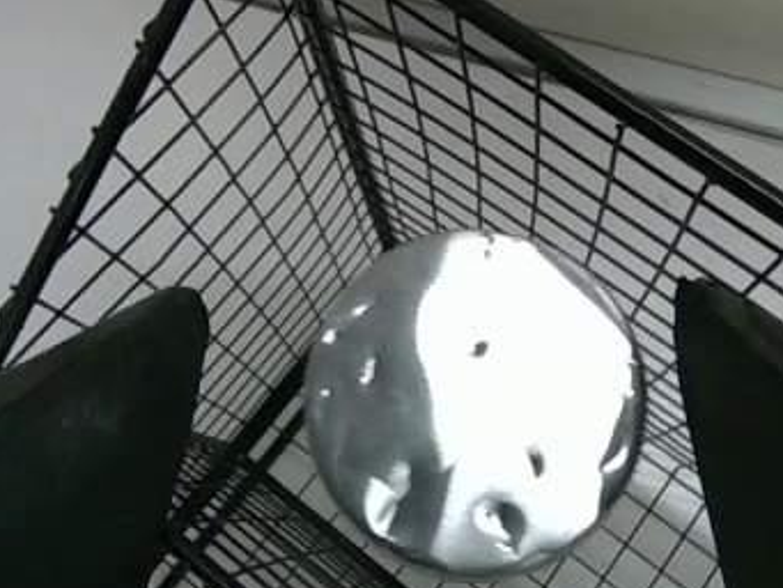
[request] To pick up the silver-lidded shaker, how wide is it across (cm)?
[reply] Probably around 5.6 centimetres.
